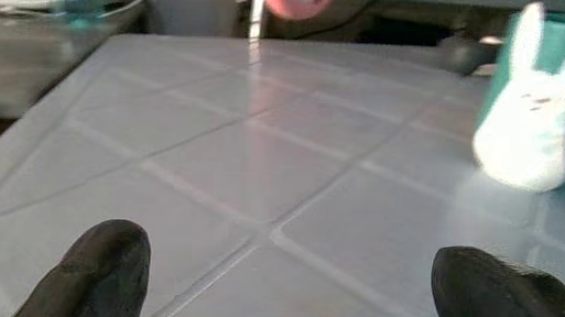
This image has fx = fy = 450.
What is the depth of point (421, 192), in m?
0.271
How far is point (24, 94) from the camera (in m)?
0.398
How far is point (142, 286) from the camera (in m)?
0.099
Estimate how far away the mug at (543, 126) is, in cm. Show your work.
Actual span ≈ 11.1 cm
Edge pixels: (543, 7), (543, 192)
Apparent span = 192 - 7 = 185 px
Distance from the camera = focal length · actual span / apparent span = 450 · 11.1 / 185 = 27.0 cm
